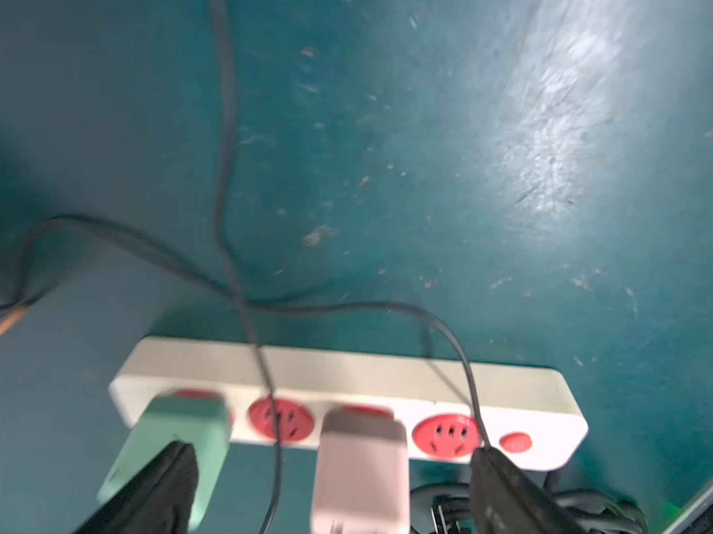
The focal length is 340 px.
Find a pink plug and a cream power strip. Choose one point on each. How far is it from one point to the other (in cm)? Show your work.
Pink plug: at (360, 481), depth ≈ 15.0 cm
Cream power strip: at (377, 378), depth ≈ 17.6 cm
Difference across the image ≈ 3.7 cm
Depth difference = 17.6 − 15.0 = 2.6 cm
Distance = √(difference across the image² + depth difference²) = √(3.7² + 2.6²) = 4.5 cm
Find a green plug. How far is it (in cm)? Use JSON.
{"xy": [179, 428], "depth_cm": 15.9}
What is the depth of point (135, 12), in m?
0.113
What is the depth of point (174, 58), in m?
0.119
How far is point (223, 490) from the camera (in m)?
0.290
